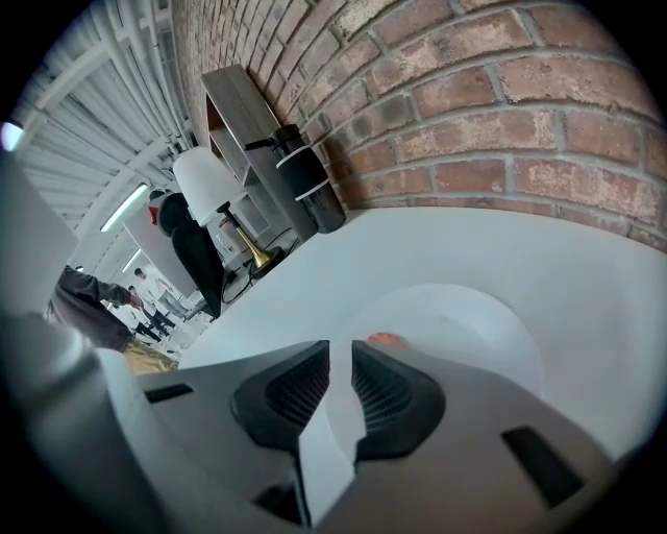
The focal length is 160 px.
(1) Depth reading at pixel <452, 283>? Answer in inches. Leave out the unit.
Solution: 5.5
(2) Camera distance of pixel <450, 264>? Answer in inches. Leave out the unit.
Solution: 6.2
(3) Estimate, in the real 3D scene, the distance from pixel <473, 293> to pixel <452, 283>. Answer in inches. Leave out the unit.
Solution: 1.5
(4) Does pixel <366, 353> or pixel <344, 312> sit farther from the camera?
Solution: pixel <344, 312>
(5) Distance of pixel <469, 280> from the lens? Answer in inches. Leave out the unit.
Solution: 5.2
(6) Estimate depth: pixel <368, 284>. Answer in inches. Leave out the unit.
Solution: 7.8
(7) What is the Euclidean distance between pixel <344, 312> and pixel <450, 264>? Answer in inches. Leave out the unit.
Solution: 5.4
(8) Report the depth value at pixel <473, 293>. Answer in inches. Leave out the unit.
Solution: 4.1
